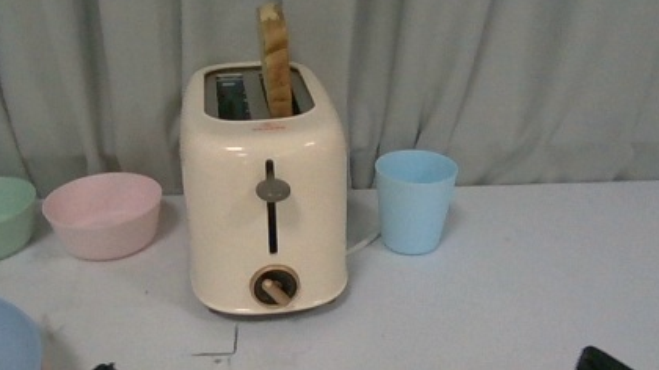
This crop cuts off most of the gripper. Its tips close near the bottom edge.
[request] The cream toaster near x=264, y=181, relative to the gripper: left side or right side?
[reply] Left for the cream toaster near x=264, y=181.
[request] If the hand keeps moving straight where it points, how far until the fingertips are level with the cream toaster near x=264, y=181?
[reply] 0.322 m from the fingertips.
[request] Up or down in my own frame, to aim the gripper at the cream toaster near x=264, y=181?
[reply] Shift down.
